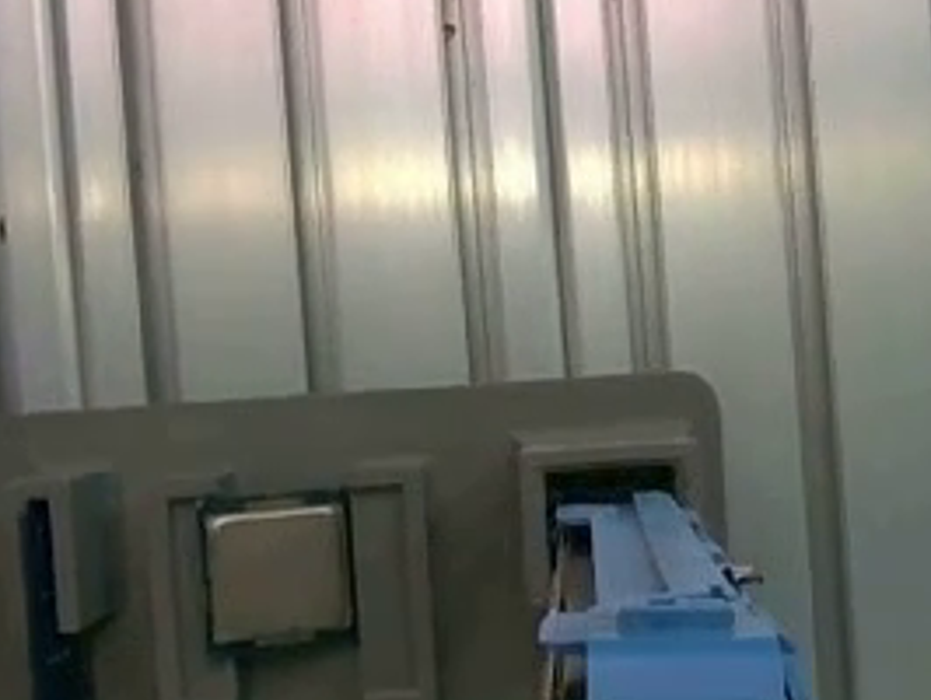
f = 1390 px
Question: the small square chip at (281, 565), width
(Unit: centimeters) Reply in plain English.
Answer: The true width of the small square chip at (281, 565) is 3.2 centimeters.

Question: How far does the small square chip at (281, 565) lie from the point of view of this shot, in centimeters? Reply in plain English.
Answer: The small square chip at (281, 565) is at a depth of 32.4 centimeters.

